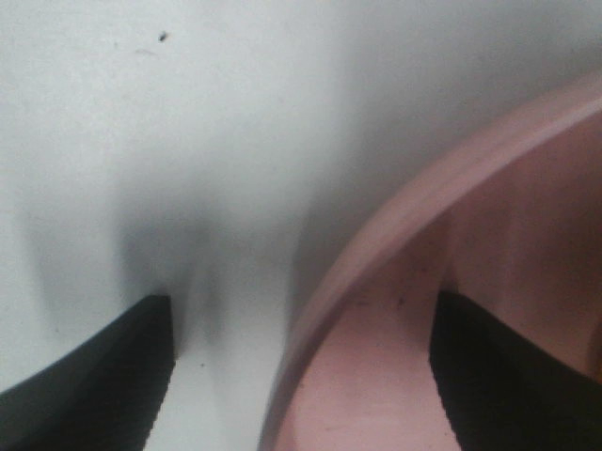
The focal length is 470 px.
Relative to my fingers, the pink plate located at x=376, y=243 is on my right.
